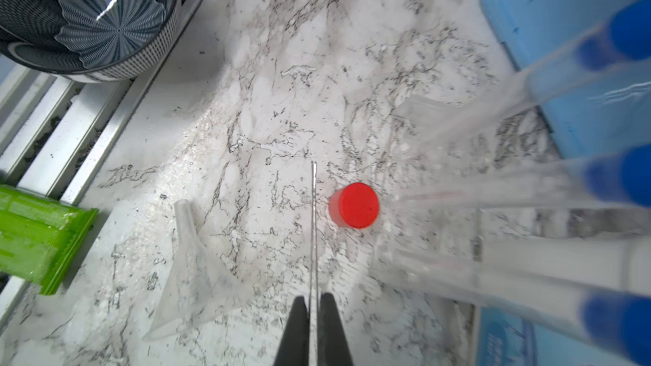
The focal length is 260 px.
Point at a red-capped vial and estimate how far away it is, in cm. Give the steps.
Pixel: (354, 204)
Edge pixels: (354, 183), (354, 228)
Size in pixels = 228 - 183 = 45 px
Real size ~ 2.9 cm
Distance from the camera = focal length * real size / size in pixels = 260 * 2.9 / 45 = 16.8 cm
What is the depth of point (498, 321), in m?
0.181
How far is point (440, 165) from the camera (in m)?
0.233
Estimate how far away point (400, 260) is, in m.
0.211
